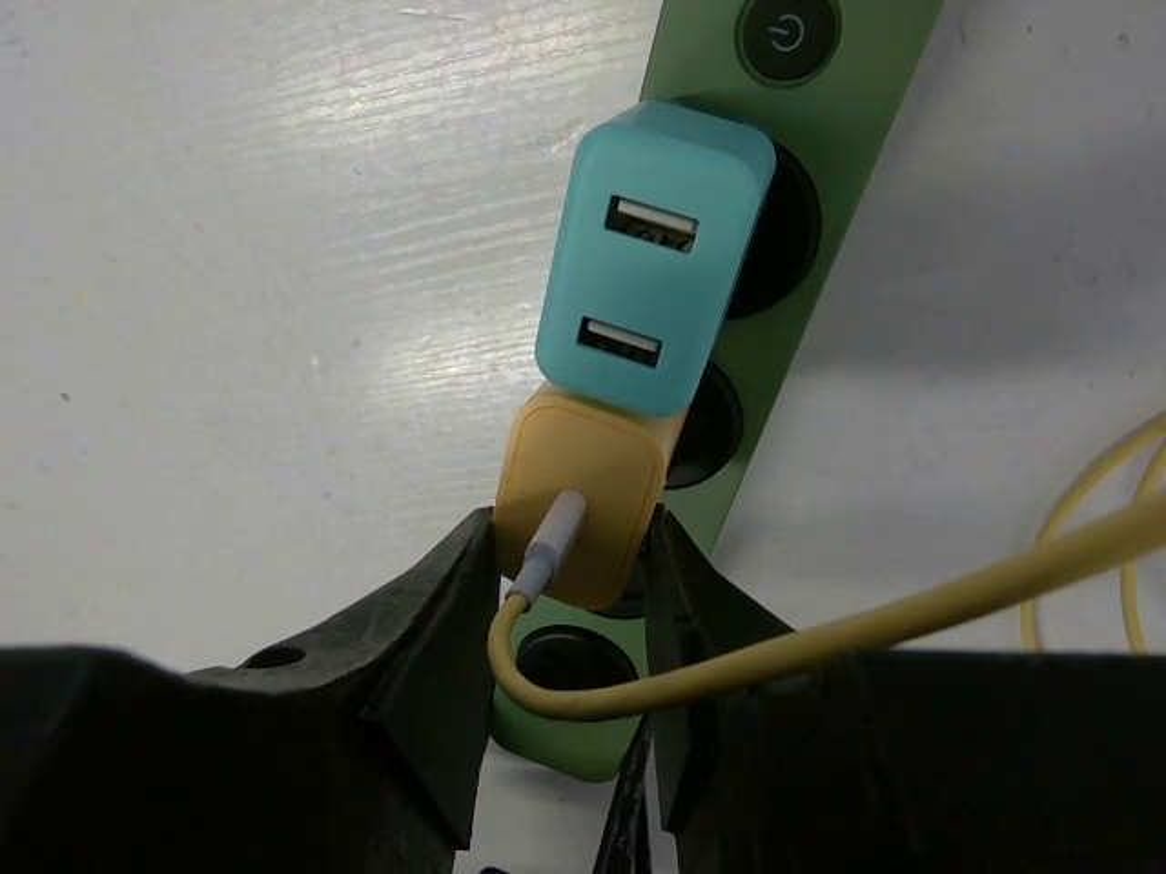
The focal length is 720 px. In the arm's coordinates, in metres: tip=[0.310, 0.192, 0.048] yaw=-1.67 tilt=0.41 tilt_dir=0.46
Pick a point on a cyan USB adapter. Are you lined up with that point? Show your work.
Cyan USB adapter: pixel (656, 266)
Going straight down, the gripper lands at: (571, 522)
Error right in the image ≈ 0.019 m
Error up in the image ≈ 0.061 m
Image right, in the arm's axes = (cos(yaw), sin(yaw)) = (cos(-1.67), sin(-1.67)) = (-0.099, -0.995)
Image up, in the arm's axes = (-sin(yaw), cos(yaw)) = (0.995, -0.099)
Move = error right × image right + error up × image up = 0.019 × (-0.099, -0.995) + 0.061 × (0.995, -0.099) = (0.059, -0.025) m
Goal = tip + move = (0.310, 0.192) + (0.059, -0.025) = (0.369, 0.167) m
Distance to move = √(0.059² + (-0.025)²) = 0.064 m
Lined up (within 0.02 m)? 0.064 ≥ 0.02, so no
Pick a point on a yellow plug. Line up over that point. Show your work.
Yellow plug: pixel (583, 490)
Going straight down, the gripper lands at: (571, 522)
Error right in the image ≈ 0.008 m
Error up in the image ≈ 0.021 m
Image right, in the arm's axes = (cos(yaw), sin(yaw)) = (cos(-1.67), sin(-1.67)) = (-0.099, -0.995)
Image up, in the arm's axes = (-sin(yaw), cos(yaw)) = (0.995, -0.099)
Move = error right × image right + error up × image up = 0.008 × (-0.099, -0.995) + 0.021 × (0.995, -0.099) = (0.020, -0.010) m
Goal = tip + move = (0.310, 0.192) + (0.020, -0.010) = (0.330, 0.182) m
Distance to move = √(0.020² + (-0.010)²) = 0.022 m
Already lined up (within 0.02 m)? 0.022 ≥ 0.02, so no
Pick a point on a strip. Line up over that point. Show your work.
Strip: pixel (829, 164)
Going straight down, the gripper lands at: (571, 522)
Error right in the image ≈ 0.042 m
Error up in the image ≈ 0.070 m
Image right, in the arm's axes = (cos(yaw), sin(yaw)) = (cos(-1.67), sin(-1.67)) = (-0.099, -0.995)
Image up, in the arm's axes = (-sin(yaw), cos(yaw)) = (0.995, -0.099)
Move = error right × image right + error up × image up = 0.042 × (-0.099, -0.995) + 0.070 × (0.995, -0.099) = (0.065, -0.049) m
Goal = tip + move = (0.310, 0.192) + (0.065, -0.049) = (0.375, 0.143) m
Distance to move = √(0.065² + (-0.049)²) = 0.081 m
Already lined up (within 0.02 m)? 0.081 ≥ 0.02, so no
